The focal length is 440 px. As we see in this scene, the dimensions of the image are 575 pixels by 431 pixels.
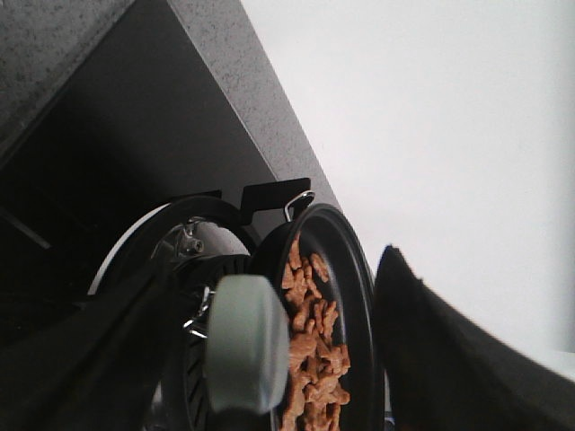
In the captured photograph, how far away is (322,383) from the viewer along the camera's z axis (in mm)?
223

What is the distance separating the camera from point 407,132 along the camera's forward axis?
1.445 feet

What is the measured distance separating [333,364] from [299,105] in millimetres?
273

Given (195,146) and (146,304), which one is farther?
(195,146)

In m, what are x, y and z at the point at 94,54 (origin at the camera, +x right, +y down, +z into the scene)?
(-0.094, -0.069, 0.216)

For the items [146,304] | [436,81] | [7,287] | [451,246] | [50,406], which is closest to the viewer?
[50,406]

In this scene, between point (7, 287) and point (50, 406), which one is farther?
point (7, 287)

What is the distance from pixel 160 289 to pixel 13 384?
0.039 metres

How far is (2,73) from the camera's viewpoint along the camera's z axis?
0.175 metres

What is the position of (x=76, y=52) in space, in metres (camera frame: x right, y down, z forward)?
(-0.099, -0.067, 0.209)

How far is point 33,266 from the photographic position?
0.572 ft

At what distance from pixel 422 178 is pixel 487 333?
0.423m

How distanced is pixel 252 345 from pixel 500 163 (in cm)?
42.4

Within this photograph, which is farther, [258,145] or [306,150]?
[306,150]

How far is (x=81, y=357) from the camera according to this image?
7.0cm

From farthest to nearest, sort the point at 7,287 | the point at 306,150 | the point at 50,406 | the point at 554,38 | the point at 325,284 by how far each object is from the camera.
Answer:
the point at 306,150 > the point at 554,38 > the point at 325,284 > the point at 7,287 > the point at 50,406

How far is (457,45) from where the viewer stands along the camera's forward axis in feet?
1.179

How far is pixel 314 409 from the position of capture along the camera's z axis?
223 millimetres

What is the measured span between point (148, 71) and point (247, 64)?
5.11 inches

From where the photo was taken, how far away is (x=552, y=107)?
38.4 cm

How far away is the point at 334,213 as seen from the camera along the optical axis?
0.254m

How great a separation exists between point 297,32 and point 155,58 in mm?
161

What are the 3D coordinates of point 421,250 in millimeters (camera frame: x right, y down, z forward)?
(180, 75, 595)
